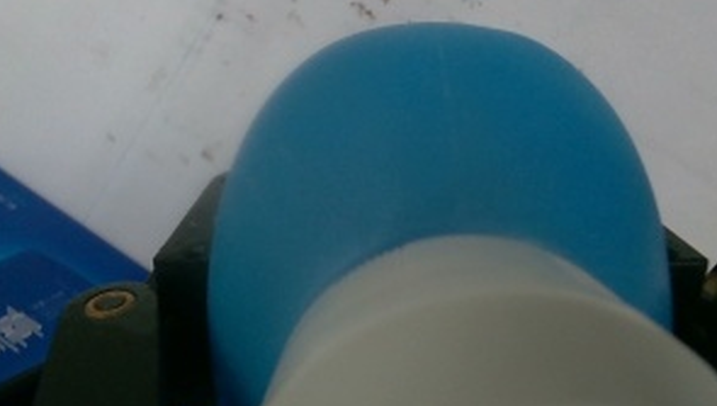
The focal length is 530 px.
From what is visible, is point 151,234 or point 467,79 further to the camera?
point 151,234

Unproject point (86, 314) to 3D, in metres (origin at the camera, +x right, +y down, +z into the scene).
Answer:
(-0.041, 0.017, 0.080)

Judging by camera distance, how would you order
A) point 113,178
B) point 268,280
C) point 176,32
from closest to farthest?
point 268,280
point 176,32
point 113,178

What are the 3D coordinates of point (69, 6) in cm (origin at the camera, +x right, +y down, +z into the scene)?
(-16.3, -11.1, 28.7)

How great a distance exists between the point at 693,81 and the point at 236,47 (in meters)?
0.240

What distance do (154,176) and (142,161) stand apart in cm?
1.1

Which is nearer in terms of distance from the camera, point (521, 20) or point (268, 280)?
point (268, 280)

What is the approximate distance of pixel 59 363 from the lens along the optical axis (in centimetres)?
7.1

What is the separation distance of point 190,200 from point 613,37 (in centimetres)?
24.5

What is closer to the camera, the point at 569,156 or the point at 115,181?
the point at 569,156

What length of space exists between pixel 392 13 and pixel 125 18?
0.148 meters

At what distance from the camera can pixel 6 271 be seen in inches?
9.49

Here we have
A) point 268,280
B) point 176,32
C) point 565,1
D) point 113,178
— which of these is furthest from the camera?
point 113,178

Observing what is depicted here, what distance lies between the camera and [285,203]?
84 millimetres

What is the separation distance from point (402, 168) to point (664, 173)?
251 millimetres

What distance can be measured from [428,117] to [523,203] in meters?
0.020

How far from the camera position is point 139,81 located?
0.957 feet

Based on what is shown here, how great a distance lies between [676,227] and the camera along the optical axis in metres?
0.283

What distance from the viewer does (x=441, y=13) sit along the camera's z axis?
0.887ft

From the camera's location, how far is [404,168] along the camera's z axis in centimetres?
8.1

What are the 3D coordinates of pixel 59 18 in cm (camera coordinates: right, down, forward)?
(-16.9, -10.4, 28.9)

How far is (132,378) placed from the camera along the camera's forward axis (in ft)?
0.226

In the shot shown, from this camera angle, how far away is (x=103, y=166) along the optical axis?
0.304 metres
